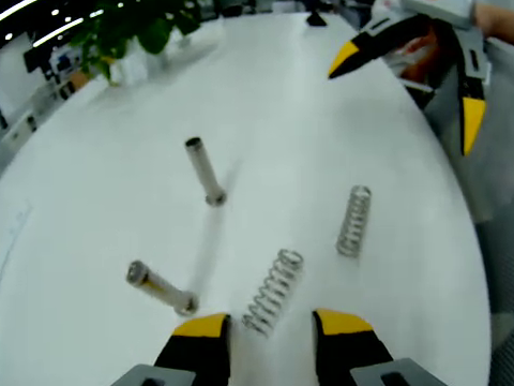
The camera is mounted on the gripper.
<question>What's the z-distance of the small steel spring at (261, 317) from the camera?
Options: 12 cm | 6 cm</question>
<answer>12 cm</answer>
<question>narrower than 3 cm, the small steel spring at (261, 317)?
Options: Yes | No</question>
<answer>Yes</answer>
